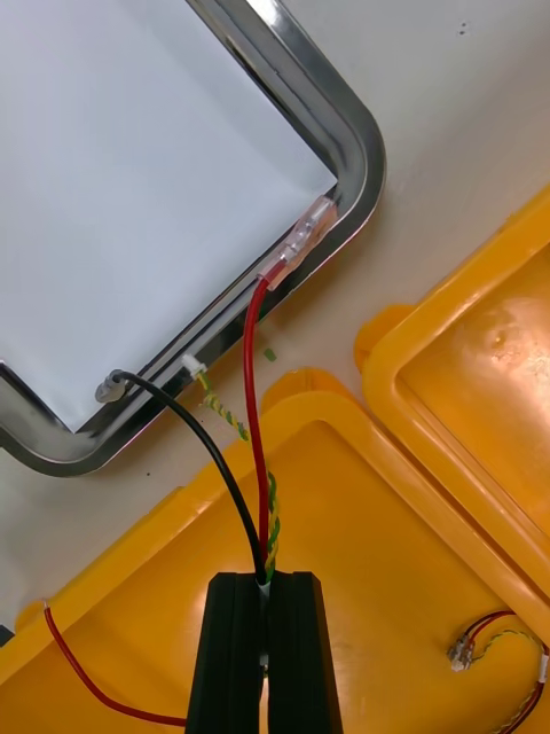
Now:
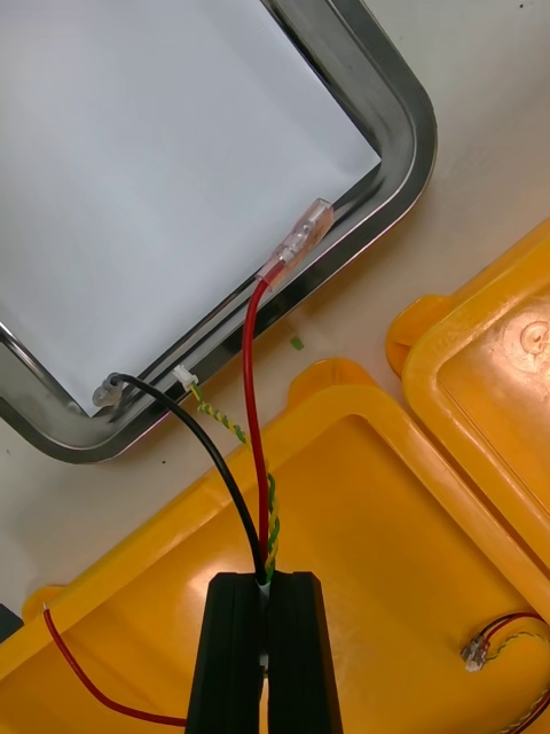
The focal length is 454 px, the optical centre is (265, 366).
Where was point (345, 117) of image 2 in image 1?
[303, 140]
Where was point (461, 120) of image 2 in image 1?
[413, 139]
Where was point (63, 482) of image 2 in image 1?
[51, 497]
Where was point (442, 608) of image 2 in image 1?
[427, 609]
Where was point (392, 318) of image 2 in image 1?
[359, 327]
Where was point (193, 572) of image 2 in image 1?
[177, 579]
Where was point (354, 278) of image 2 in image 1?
[321, 290]
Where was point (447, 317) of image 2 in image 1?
[400, 324]
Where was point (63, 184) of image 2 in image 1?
[41, 212]
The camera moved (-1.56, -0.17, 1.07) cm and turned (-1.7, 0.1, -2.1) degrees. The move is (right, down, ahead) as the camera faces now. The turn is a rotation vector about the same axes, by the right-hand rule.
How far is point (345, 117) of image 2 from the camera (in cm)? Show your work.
Match in image 1: (303, 140)
Lens distortion: small
With the camera's turn undone = (303, 140) rotated by (1.7, -0.1, 2.1) degrees = (311, 125)
Disparity in x = 311 - 345 = -34 px
Pixels from centre = 311 - 265 = 46 px
Depth = (focal length * move right - pixels from centre * move ahead) / disparity = (454 * (-1.56) - 46 * 1.07) / (-34) = (-708.24 - 49.22) / (-34) = -757.46 / (-34) = 22.3 cm
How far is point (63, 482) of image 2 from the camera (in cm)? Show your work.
Match in image 1: (51, 497)
Lens distortion: small
With the camera's turn undone = (51, 497) rotated by (1.7, -0.1, 2.1) degrees = (47, 475)
Disparity in x = 47 - 63 = -16 px
Pixels from centre = 47 - 265 = -218 px
Depth = (focal length * move right - pixels from centre * move ahead) / disparity = (454 * (-1.56) - (-218) * 1.07) / (-16) = (-708.24 - (-233.26)) / (-16) = -474.98 / (-16) = 29.7 cm
